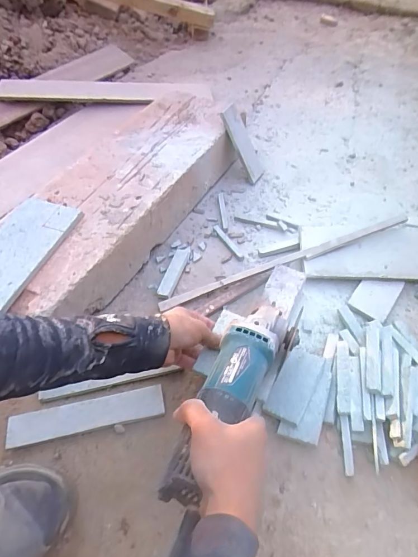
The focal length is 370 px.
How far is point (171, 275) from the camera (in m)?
0.627
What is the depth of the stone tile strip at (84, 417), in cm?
48.4
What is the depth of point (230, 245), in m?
0.672
